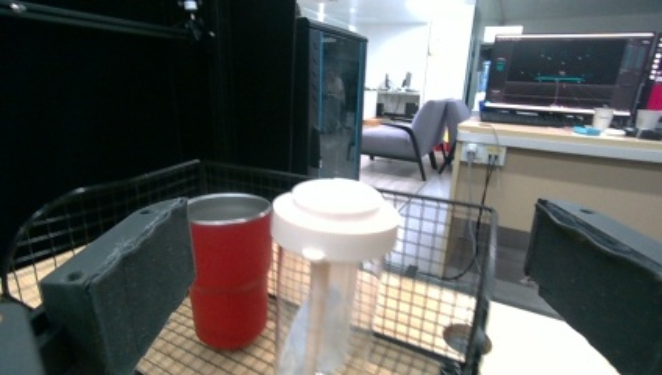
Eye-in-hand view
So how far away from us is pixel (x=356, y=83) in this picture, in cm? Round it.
Roughly 184 cm.

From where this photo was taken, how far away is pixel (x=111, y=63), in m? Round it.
The camera is 1.13 m from pixel (x=111, y=63).

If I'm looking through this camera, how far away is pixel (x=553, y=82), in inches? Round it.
About 63 in.

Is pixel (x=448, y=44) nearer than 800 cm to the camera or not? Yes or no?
yes

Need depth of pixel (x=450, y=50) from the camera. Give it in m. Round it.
Depth: 4.54 m.

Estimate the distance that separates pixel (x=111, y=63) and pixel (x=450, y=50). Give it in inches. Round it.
About 173 in, straight-line.

